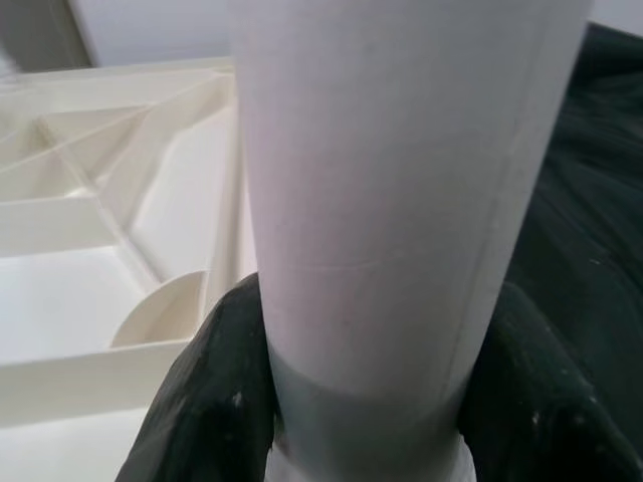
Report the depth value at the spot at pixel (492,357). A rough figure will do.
6 centimeters from the camera.

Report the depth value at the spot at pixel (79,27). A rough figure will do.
52 centimeters from the camera.

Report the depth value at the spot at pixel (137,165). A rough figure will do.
29 centimeters from the camera.

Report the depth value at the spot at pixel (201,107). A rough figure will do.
37 centimeters from the camera.

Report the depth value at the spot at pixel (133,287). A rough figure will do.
19 centimeters from the camera.

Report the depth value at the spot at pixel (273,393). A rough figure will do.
7 centimeters from the camera.

